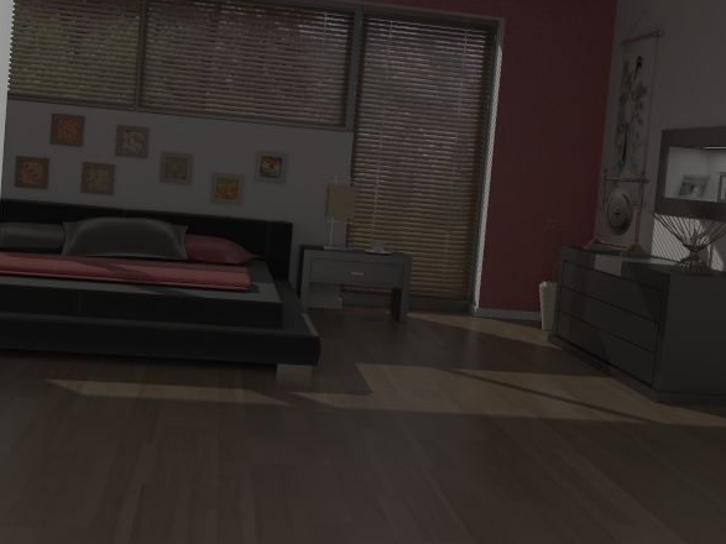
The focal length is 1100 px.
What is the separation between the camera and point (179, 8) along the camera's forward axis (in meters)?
7.46

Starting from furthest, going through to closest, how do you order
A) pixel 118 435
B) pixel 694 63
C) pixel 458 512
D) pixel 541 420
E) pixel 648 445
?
pixel 694 63
pixel 541 420
pixel 648 445
pixel 118 435
pixel 458 512

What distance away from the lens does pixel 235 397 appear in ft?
14.7

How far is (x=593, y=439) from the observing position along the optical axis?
4.24 m

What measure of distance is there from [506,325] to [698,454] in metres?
3.28

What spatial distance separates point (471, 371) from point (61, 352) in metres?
1.97

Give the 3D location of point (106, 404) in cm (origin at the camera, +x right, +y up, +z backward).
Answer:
(-95, -50, -418)

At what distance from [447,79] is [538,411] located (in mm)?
3619

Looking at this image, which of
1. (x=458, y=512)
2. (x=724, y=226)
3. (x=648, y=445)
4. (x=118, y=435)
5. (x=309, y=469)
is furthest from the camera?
(x=724, y=226)

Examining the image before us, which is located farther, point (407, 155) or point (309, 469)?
point (407, 155)

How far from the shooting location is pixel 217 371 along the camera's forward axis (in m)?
4.98

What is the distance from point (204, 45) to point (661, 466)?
4.73 m

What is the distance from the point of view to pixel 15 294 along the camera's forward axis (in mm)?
4992

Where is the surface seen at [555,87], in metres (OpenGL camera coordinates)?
(1.36, 1.30, -7.65)

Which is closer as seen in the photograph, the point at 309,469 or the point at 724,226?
the point at 309,469

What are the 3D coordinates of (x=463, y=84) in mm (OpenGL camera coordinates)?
(718, 1343, -7802)

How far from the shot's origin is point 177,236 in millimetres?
6659

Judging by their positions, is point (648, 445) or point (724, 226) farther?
point (724, 226)

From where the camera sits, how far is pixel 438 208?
7.81m

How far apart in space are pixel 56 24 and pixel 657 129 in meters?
4.02

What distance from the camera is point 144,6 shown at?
7.45 meters

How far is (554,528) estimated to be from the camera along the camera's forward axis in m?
3.10

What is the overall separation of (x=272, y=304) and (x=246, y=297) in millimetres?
167
